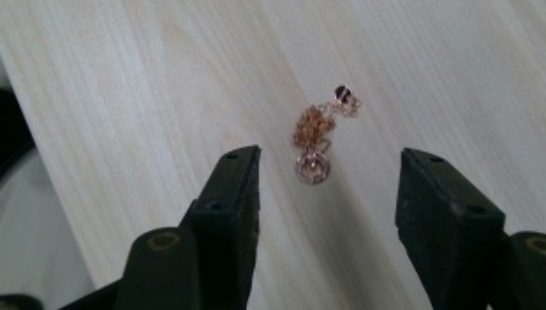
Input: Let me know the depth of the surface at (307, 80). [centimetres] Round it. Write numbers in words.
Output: Fifteen centimetres.
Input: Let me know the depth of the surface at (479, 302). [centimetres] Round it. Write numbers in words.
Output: Seven centimetres.
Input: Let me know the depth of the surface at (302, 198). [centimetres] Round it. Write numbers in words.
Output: Fifteen centimetres.
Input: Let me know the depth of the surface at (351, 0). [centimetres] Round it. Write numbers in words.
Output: Fifteen centimetres.
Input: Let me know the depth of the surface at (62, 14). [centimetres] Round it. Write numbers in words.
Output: Sixteen centimetres.
